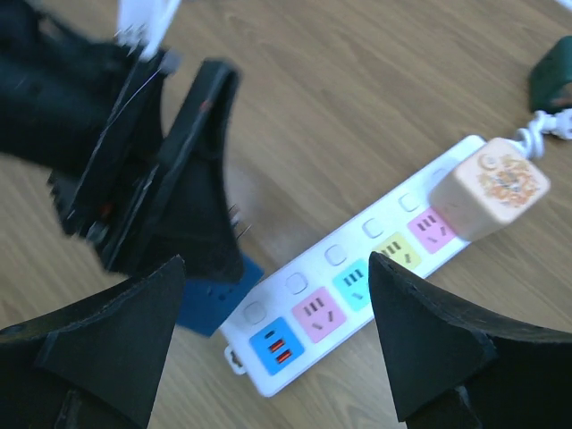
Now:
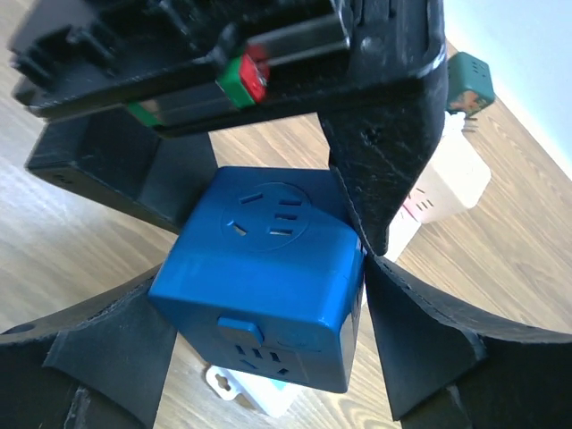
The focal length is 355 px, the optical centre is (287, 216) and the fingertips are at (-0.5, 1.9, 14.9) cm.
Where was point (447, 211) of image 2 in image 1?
[483, 228]
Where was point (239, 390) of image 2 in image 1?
[241, 367]
